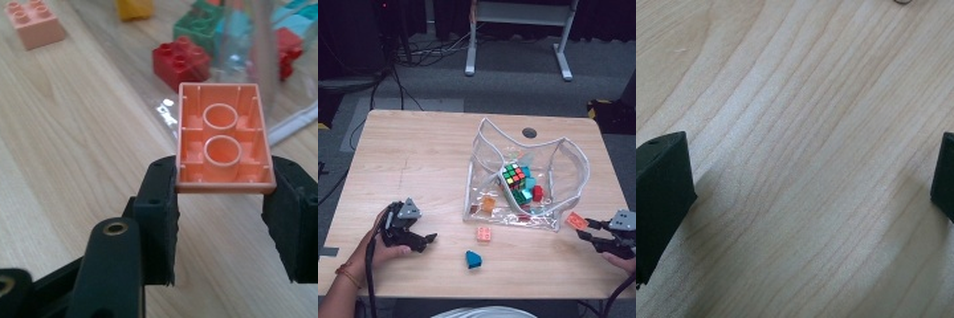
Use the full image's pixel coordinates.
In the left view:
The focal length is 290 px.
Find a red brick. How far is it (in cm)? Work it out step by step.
Pixel: (182, 63)
Endpoints: (156, 73), (204, 53)
Apparent size = sqrt((204 - 156)^2 + (73 - 53)^2) = 52 px
Real size ≈ 3.9 cm
Distance from the camera = focal length * real size / apparent size = 290 * 3.9 / 52 = 21.8 cm
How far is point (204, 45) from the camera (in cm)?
21.8
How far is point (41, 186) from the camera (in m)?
0.164
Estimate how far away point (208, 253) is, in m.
0.148
